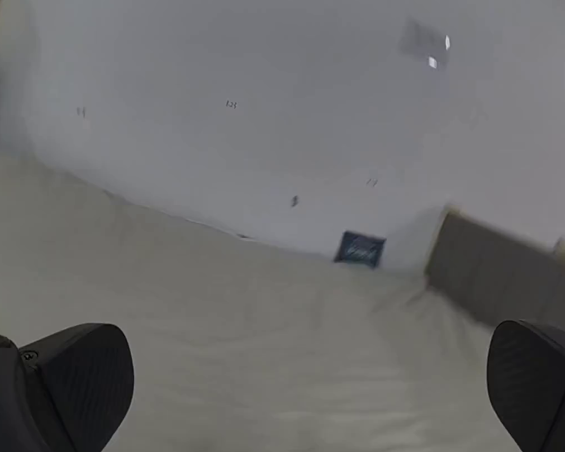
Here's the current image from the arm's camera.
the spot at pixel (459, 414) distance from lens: 41 cm
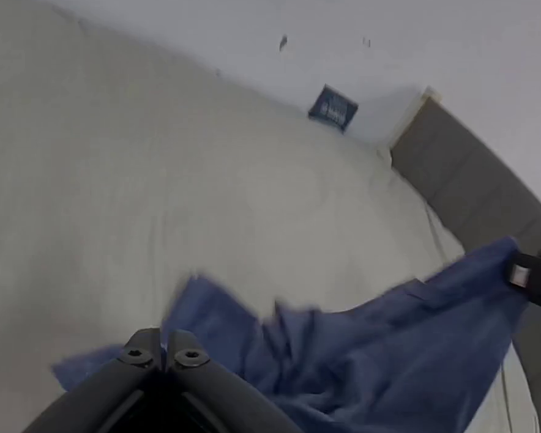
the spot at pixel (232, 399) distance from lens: 8 cm
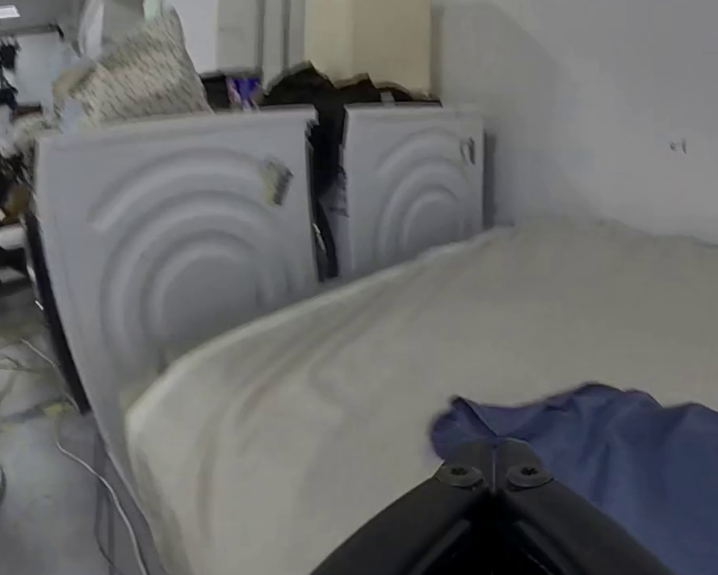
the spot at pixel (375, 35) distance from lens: 136 cm
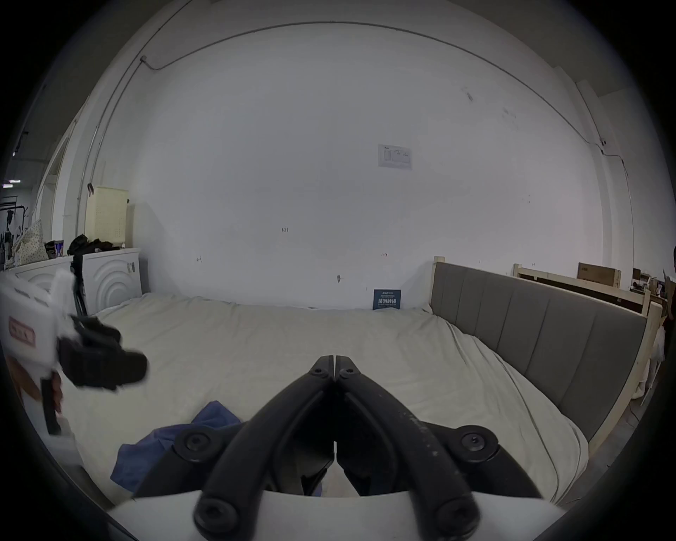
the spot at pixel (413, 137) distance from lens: 108 cm
